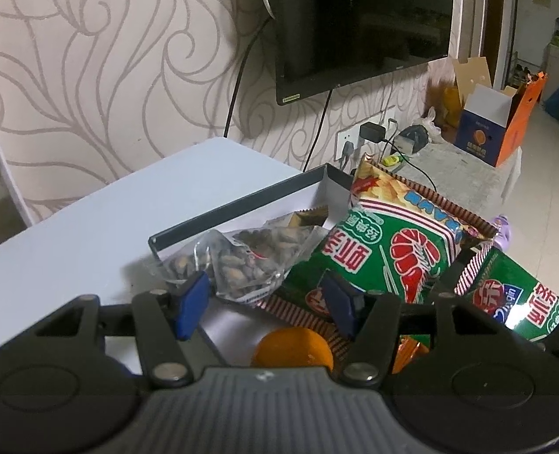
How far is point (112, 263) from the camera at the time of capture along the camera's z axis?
25.5cm

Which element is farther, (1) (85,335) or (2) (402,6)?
(2) (402,6)

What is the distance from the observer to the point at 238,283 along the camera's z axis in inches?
6.91

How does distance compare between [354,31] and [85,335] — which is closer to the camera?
[85,335]

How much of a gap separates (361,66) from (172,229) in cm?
62.2

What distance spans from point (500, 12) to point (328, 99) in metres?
2.68

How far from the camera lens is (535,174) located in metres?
1.95

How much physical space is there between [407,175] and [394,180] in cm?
90.6

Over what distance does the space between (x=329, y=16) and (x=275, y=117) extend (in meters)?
0.24

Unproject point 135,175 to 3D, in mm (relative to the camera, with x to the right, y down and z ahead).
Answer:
(-174, -61, 363)

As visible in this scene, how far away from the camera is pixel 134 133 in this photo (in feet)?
1.51

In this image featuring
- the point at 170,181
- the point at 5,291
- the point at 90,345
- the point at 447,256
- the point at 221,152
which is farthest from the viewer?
the point at 221,152

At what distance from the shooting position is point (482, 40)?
1.41m

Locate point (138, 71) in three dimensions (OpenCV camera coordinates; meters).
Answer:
(-0.210, -0.229, 0.413)

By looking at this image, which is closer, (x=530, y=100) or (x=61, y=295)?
(x=61, y=295)

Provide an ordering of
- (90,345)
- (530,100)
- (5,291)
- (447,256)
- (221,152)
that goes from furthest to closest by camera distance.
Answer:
(530,100) → (221,152) → (5,291) → (447,256) → (90,345)

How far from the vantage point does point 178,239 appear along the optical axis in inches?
8.90

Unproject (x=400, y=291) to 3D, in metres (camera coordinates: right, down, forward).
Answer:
(0.063, 0.034, 0.161)

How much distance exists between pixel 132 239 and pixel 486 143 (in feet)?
4.14

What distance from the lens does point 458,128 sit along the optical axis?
3.755ft

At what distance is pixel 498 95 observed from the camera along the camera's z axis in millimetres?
946

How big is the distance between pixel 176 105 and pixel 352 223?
422 millimetres

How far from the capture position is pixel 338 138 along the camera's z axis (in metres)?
0.86
